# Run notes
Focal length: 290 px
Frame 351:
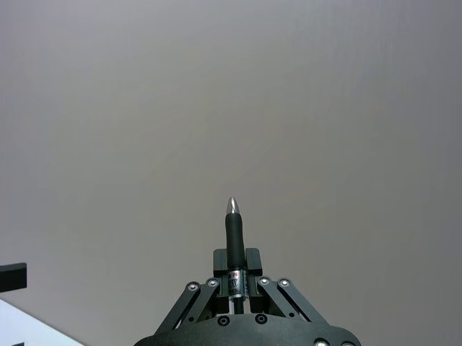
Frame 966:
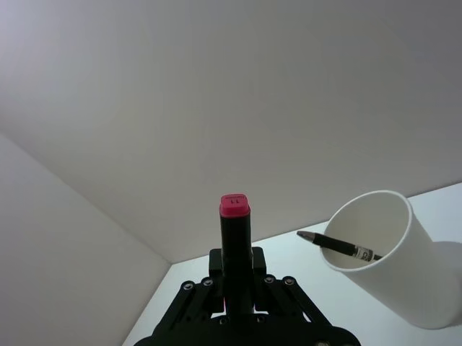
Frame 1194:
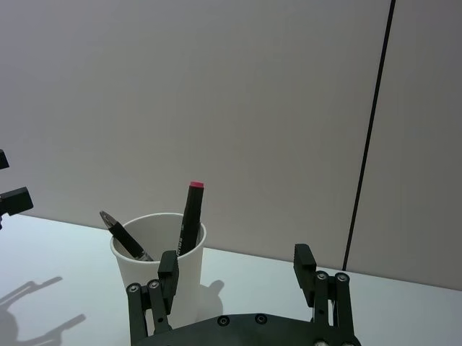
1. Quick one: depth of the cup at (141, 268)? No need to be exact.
22 cm
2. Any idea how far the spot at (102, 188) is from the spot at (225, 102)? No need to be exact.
25 cm
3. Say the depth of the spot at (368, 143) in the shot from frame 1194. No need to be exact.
33 cm
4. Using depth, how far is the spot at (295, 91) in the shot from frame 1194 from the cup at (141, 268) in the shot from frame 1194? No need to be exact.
25 cm
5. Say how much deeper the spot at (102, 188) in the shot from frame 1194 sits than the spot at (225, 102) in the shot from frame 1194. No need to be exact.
10 cm
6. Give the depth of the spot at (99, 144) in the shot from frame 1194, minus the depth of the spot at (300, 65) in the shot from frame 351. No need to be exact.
15 cm
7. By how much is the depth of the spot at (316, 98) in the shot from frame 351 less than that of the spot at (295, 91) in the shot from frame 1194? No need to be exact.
6 cm
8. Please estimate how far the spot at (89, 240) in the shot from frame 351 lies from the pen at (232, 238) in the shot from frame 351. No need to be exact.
32 cm
